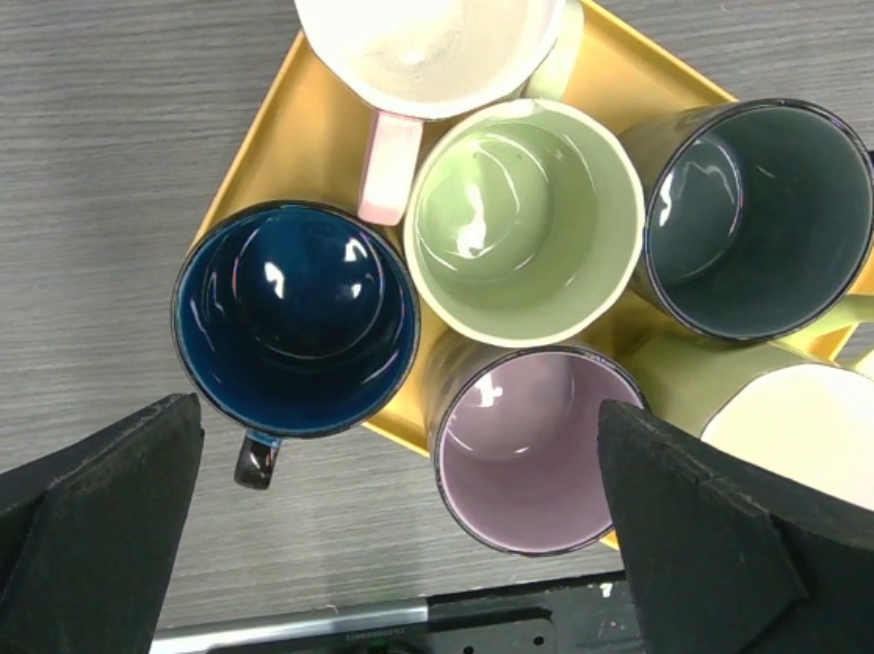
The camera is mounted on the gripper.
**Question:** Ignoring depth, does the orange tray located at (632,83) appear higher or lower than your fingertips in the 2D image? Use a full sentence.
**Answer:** In the 2D image, the orange tray located at (632,83) appears higher than the fingertips.

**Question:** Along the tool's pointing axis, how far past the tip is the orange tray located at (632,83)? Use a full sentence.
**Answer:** In the gripper's forward direction, the gap from the tips to the orange tray measures 20.8 centimeters.

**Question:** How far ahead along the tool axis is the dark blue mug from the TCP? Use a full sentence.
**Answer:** Measured along the approach axis, the fingertips are short of the dark blue mug by 13.3 centimeters.

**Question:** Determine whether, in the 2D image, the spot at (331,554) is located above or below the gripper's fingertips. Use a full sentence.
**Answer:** The spot at (331,554) appears below the gripper's fingertips in the 2D image.

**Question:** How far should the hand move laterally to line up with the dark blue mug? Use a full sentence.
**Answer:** To be in line with the dark blue mug, the fingertips should slide 5.1 centimeters to the left.

